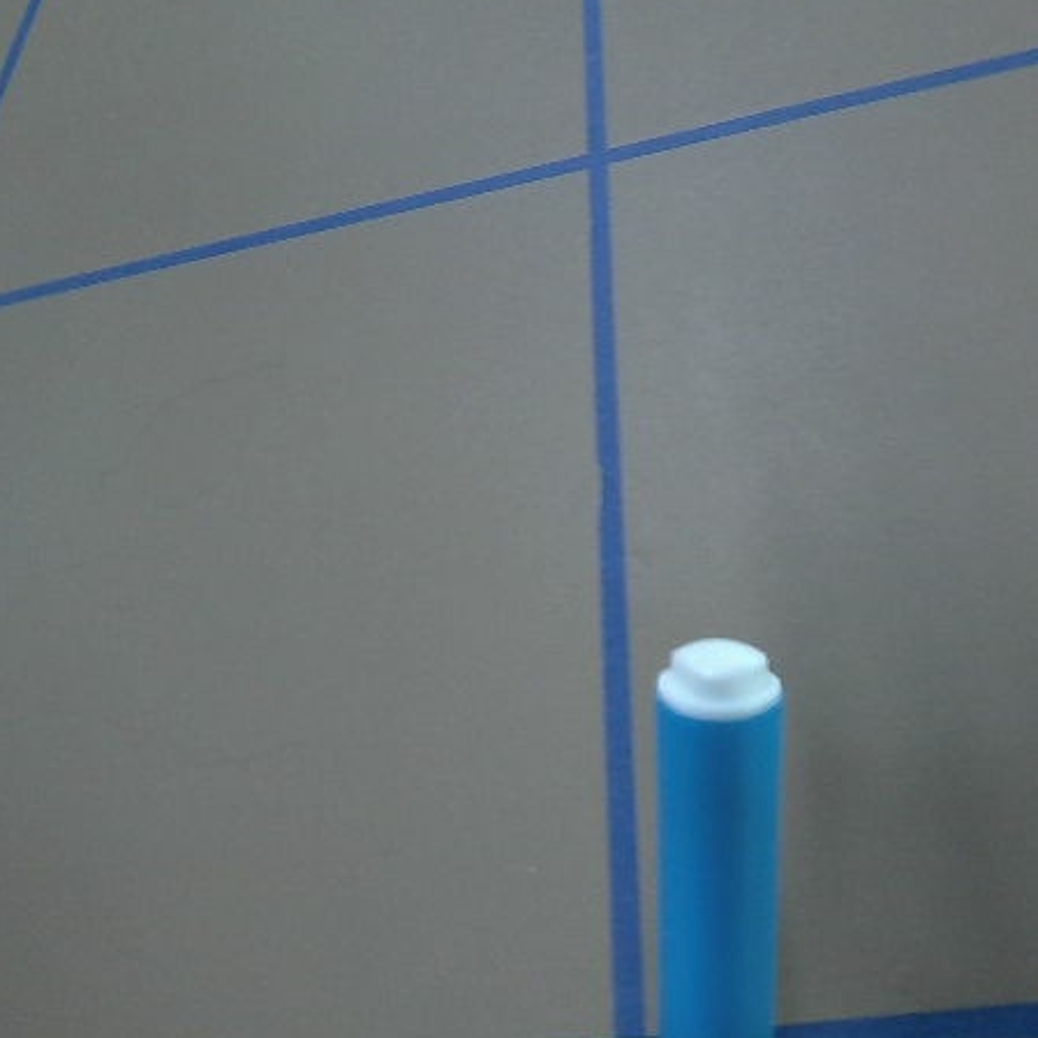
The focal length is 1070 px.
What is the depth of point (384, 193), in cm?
55.2
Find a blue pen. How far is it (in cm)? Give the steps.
Location: (720, 699)
Endpoints: (662, 859), (777, 859)
Span in the image = 777 - 662 = 115 px
Physical span ≈ 1.8 cm
Distance = focal length · physical span / span in the image = 1070 · 1.8 / 115 = 16.7 cm
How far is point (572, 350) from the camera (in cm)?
47.0
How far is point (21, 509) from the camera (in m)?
0.496
